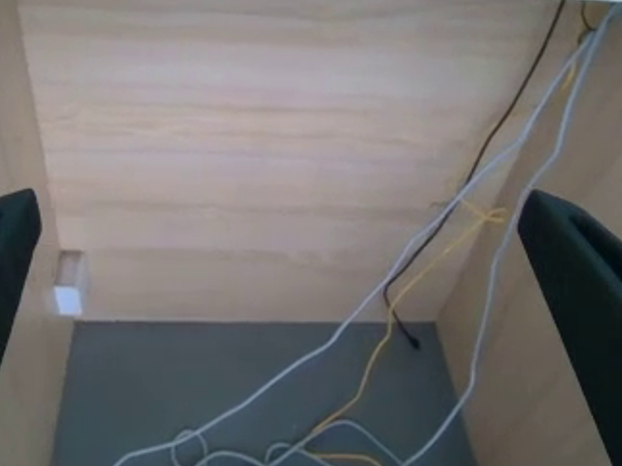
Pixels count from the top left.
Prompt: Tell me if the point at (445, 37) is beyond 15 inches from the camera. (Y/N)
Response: Y

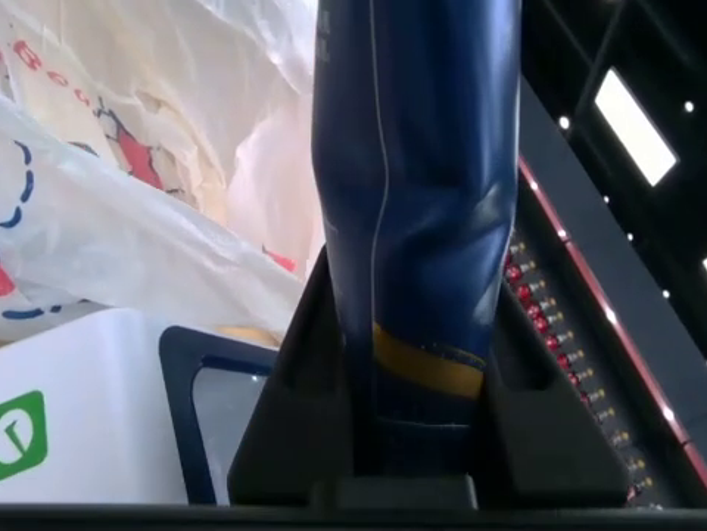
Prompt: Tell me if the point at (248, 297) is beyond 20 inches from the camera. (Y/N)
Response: N

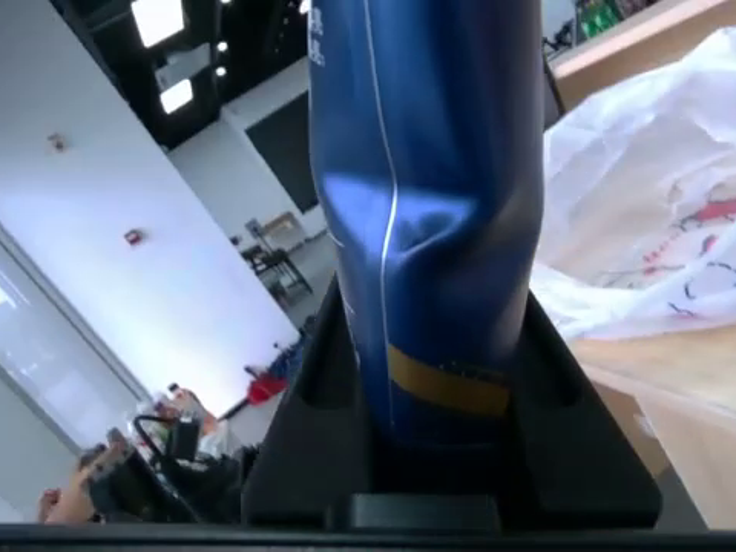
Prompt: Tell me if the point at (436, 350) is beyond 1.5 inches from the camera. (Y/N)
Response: Y

